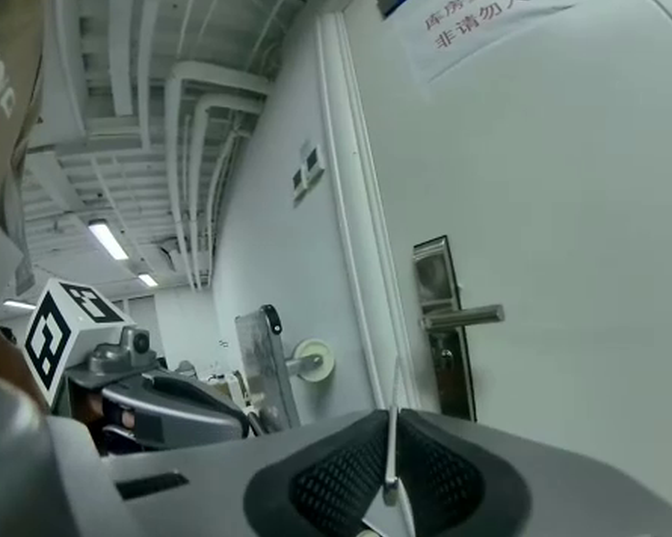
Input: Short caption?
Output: Gripper near a closed door
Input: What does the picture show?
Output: A wide-angle view past dark gripper fingers shows a pale door with a metal handle, a white wall, ceiling pipes and a white cube with black markers.
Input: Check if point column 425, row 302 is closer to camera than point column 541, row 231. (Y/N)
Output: N
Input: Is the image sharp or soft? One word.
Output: Soft
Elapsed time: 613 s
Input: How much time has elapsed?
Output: 613 seconds have elapsed.
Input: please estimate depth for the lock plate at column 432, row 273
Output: 35.2 centimetres
